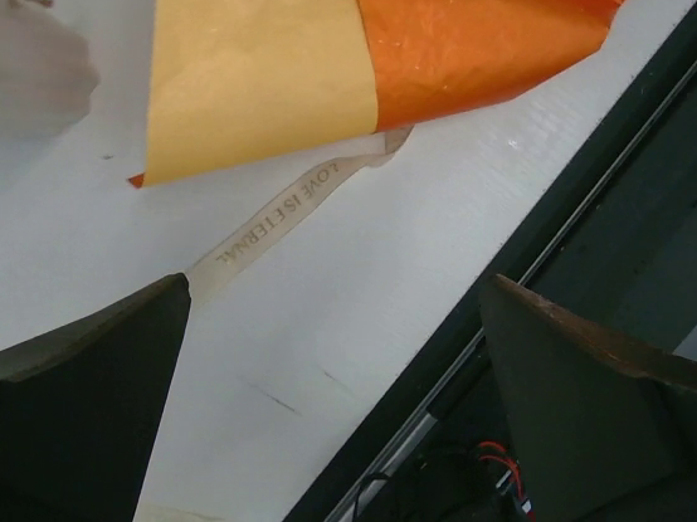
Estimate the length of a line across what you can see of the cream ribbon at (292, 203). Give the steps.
Real size ≈ 2.4 cm
Endpoints: (283, 191), (304, 218)
Size in the image = sqrt((304 - 283)^2 + (218 - 191)^2) = 34 px
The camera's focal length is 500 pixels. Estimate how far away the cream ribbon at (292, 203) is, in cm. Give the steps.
Depth = focal length * real size / size in the image = 500 * 2.4 / 34 = 35.3 cm
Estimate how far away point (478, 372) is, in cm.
38.5
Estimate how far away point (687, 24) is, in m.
0.34
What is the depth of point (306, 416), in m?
0.39
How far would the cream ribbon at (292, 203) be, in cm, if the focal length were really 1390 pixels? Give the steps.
Depth = focal length * real size / size in the image = 1390 * 2.4 / 34 = 98.1 cm
